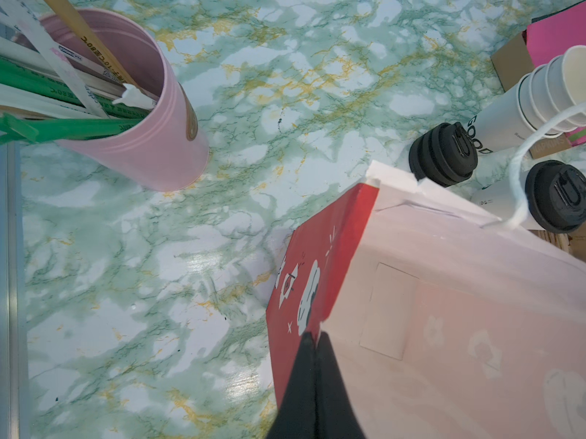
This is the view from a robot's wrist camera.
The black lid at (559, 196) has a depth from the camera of 27.2 centimeters.
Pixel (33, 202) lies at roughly 32.1 centimeters from the camera.
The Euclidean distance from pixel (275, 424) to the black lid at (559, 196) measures 39.7 centimeters.
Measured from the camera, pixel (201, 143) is 30.2 centimeters away.
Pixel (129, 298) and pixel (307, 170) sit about 27.4 centimeters from each other.
